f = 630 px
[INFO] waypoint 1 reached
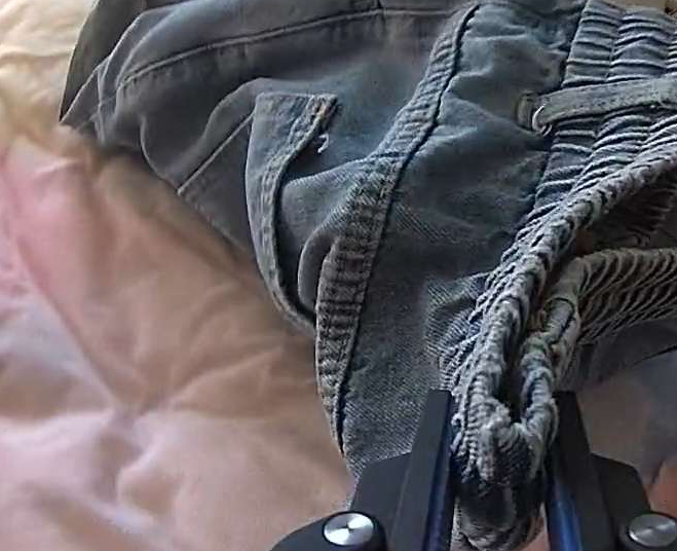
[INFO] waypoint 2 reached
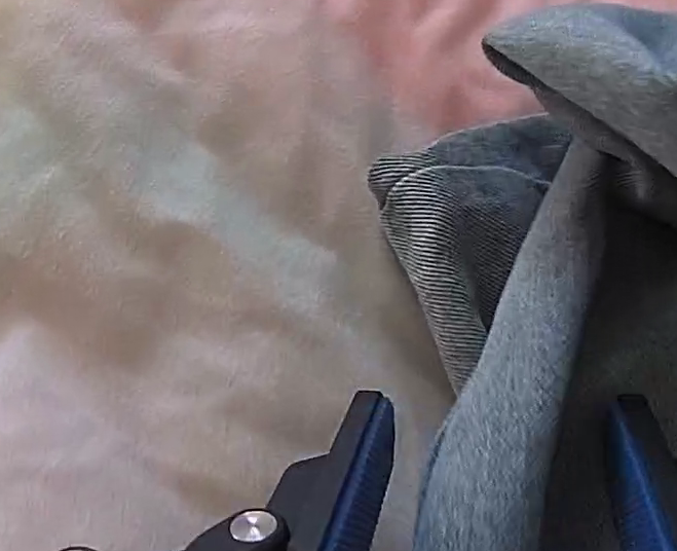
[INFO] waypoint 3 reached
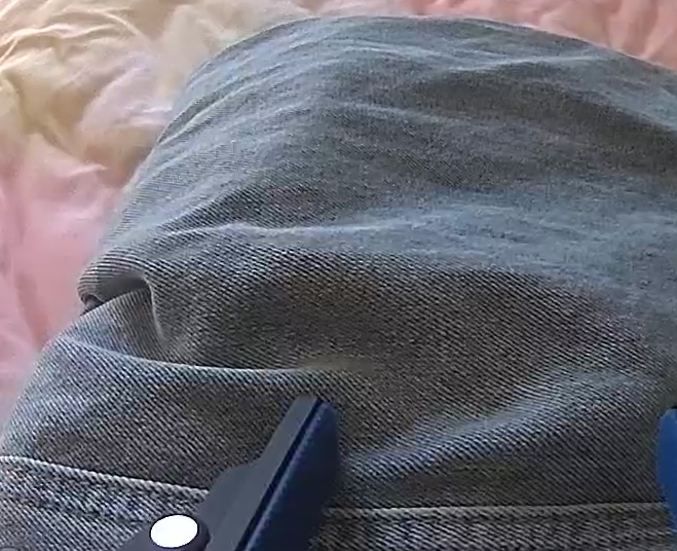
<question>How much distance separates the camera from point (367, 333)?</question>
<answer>~136 millimetres</answer>
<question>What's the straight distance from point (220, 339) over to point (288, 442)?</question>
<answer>~41 millimetres</answer>
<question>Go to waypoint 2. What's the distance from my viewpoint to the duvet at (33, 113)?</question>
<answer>~149 millimetres</answer>
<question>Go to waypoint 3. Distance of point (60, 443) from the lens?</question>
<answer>~116 millimetres</answer>
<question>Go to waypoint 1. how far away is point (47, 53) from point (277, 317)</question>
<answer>~286 millimetres</answer>
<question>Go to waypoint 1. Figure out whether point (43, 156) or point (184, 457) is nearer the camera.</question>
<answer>point (184, 457)</answer>
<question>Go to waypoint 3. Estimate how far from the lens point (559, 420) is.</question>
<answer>~122 millimetres</answer>
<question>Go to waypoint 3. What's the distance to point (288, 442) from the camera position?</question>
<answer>~102 millimetres</answer>
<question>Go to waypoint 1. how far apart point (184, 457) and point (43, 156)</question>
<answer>~224 millimetres</answer>
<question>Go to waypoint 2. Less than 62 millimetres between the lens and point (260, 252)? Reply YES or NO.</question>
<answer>NO</answer>
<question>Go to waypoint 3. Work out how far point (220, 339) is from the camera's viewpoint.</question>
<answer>~136 millimetres</answer>
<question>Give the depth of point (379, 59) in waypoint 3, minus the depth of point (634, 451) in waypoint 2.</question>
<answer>117 millimetres</answer>
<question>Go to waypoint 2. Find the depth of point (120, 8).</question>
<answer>~163 millimetres</answer>
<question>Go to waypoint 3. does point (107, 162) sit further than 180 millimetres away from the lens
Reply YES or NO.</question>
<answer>YES</answer>
